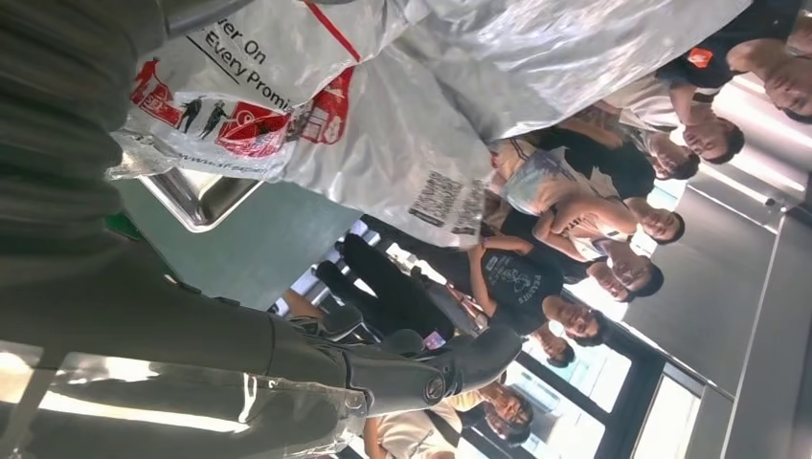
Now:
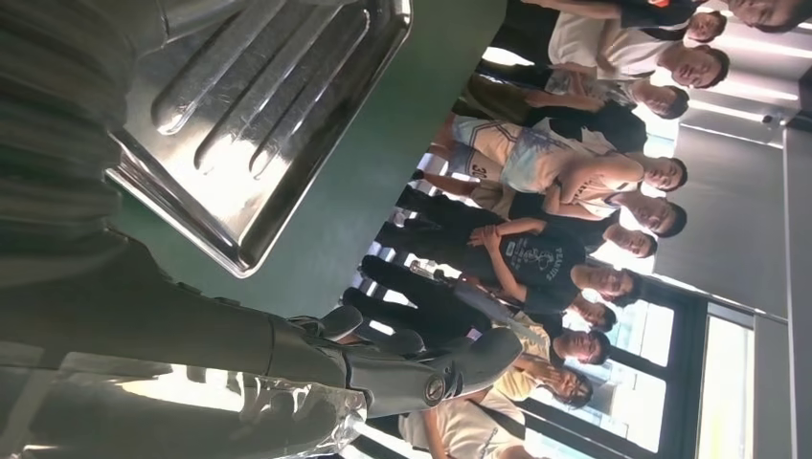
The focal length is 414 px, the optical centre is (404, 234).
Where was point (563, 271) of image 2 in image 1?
[536, 298]
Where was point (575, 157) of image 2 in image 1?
[578, 191]
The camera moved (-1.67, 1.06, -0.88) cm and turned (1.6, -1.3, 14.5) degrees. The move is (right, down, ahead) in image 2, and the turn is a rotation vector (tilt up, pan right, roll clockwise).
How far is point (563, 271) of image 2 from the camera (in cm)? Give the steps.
In image 1: (536, 298)
Lens distortion: small
Without the rotation = (536, 298) rotated by (-1.6, 1.3, -14.5) degrees = (560, 274)
Parallax in x = 560 - 563 = -3 px, too small to triangulate
Estimated depth ≈ 185.0 cm
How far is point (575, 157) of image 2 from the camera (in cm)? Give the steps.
In image 1: (578, 191)
Lens distortion: small
Without the rotation = (578, 191) rotated by (-1.6, 1.3, -14.5) degrees = (573, 159)
Parallax in x = 573 - 575 = -2 px, too small to triangulate
Estimated depth ≈ 156.0 cm
